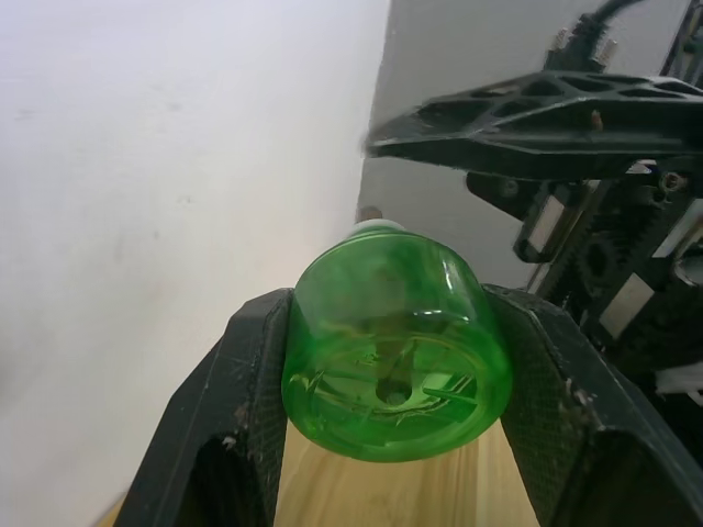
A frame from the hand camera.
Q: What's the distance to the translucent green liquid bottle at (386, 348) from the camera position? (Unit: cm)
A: It's roughly 7.7 cm from the lens.
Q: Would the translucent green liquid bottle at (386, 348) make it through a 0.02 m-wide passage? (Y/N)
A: N
